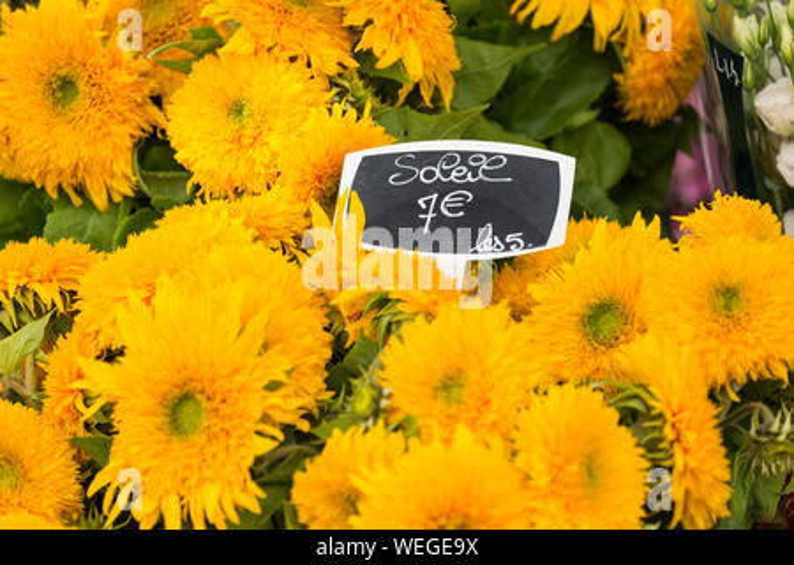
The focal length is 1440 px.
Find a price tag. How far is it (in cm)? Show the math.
Position in the image: (461, 198)
Endpoints: (343, 193), (569, 202)
Apparent span = √((569 - 343)² + (202 - 193)²) = 226 px
Real span ≈ 12.9 cm
Distance from the camera = focal length × real span / apparent span = 1440 × 12.9 / 226 = 82.2 cm
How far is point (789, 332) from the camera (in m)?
0.722
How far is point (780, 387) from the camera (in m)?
0.754
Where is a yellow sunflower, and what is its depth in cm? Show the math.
Position in the image: (187, 406)
Endpoints: (177, 527), (207, 285)
Apparent span = √((207 - 177)² + (527 - 285)²) = 244 px
Real span ≈ 11.8 cm
Distance from the camera = focal length × real span / apparent span = 1440 × 11.8 / 244 = 69.6 cm
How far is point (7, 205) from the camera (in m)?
1.004
